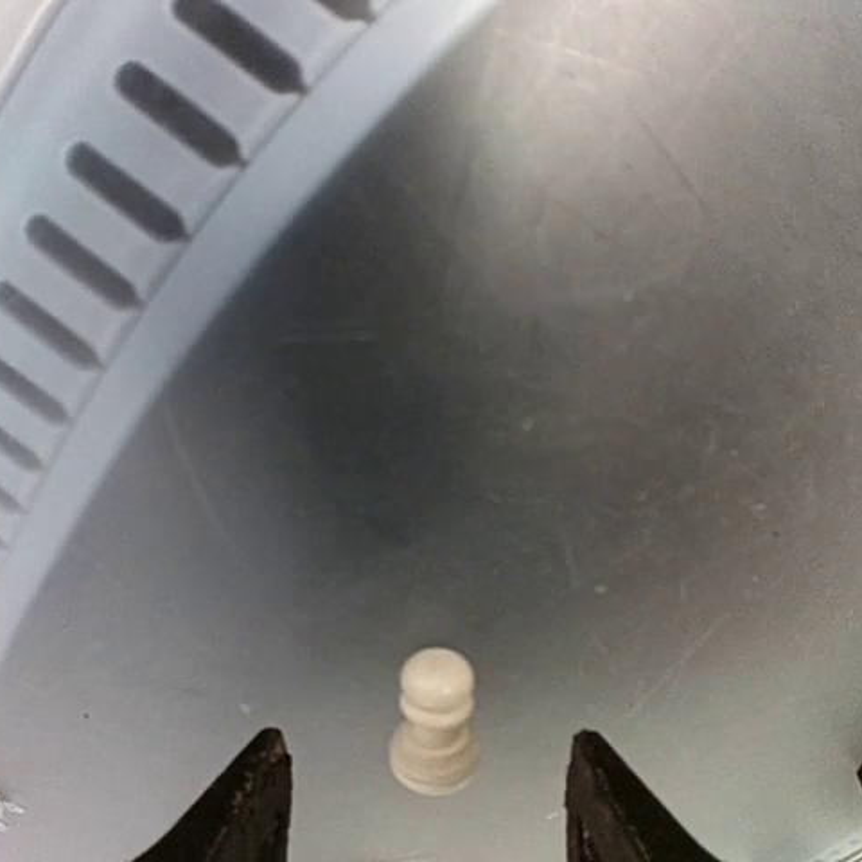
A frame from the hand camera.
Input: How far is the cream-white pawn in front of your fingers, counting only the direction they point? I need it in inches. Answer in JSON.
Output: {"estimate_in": 0.6}
